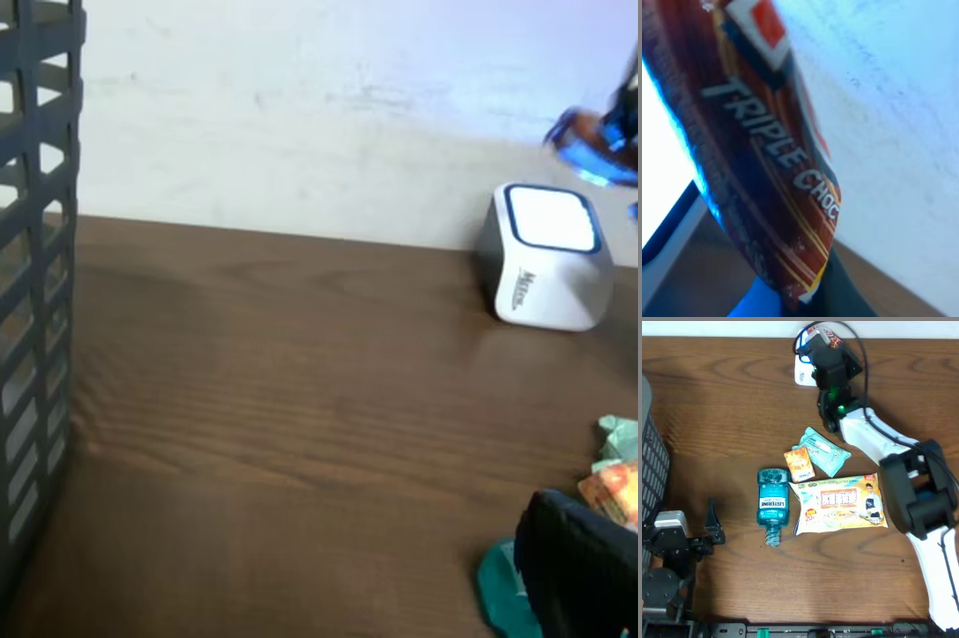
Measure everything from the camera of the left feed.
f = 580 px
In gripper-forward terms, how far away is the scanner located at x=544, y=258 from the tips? 361 millimetres from the fingertips.
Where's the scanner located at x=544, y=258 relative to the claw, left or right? Should be right.
